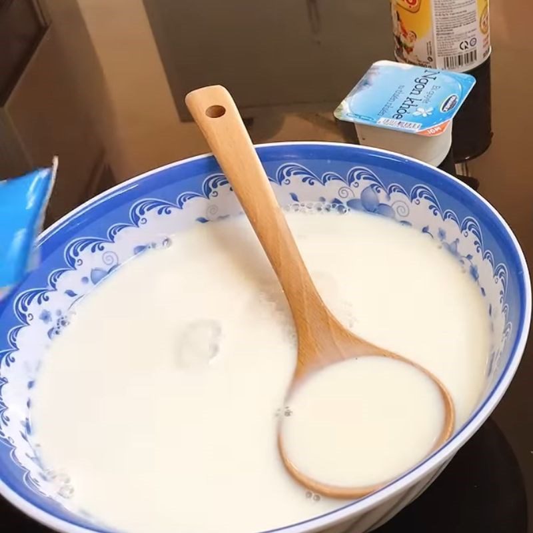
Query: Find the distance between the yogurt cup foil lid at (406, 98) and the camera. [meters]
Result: 0.689
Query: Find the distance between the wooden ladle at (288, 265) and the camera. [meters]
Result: 0.622
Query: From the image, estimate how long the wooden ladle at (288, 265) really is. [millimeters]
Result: 228
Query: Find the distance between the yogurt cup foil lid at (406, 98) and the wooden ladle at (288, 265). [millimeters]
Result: 136
